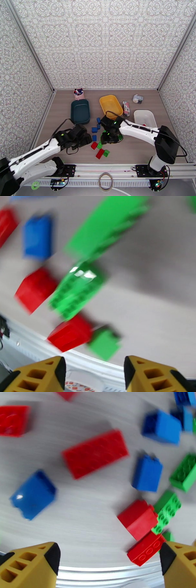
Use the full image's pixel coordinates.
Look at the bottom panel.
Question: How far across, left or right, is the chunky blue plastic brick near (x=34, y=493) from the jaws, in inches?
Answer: Left 2.7 inches

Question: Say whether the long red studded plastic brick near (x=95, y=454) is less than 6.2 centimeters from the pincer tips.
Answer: No

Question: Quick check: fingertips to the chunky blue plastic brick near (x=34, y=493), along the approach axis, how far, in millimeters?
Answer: ~41 millimeters

